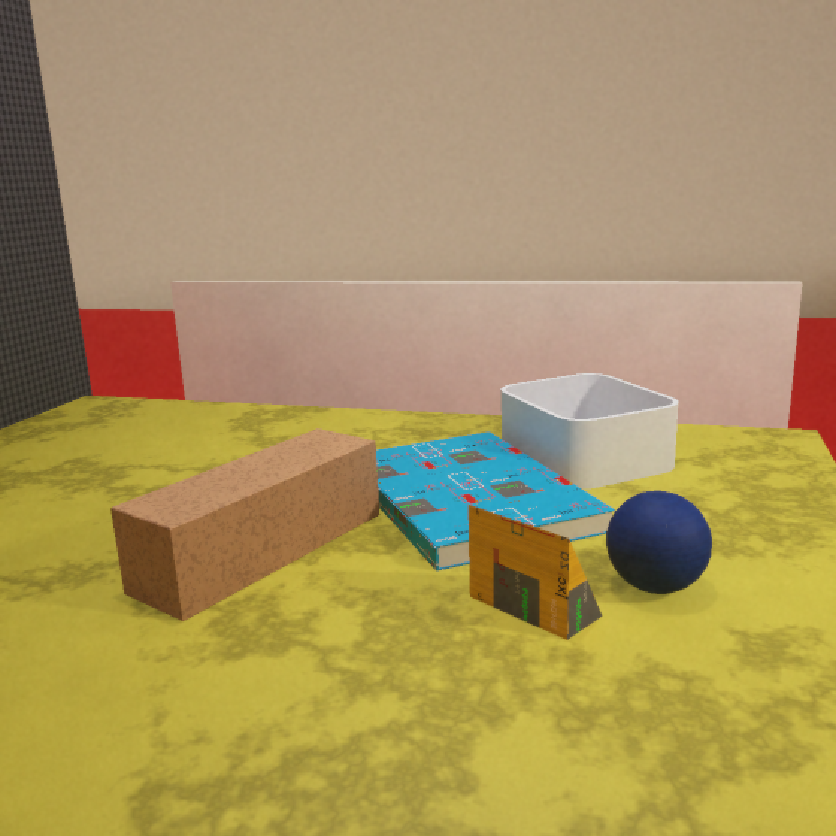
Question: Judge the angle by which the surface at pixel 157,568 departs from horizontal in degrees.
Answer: 90 deg

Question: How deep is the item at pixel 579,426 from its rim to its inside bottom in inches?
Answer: 2.3 in

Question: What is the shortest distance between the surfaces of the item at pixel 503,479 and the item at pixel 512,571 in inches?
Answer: 1.1 in

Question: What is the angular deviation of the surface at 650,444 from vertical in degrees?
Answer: 0 deg

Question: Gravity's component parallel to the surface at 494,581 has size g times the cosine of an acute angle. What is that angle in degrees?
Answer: 0 deg

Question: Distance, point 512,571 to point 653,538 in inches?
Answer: 3.5 in

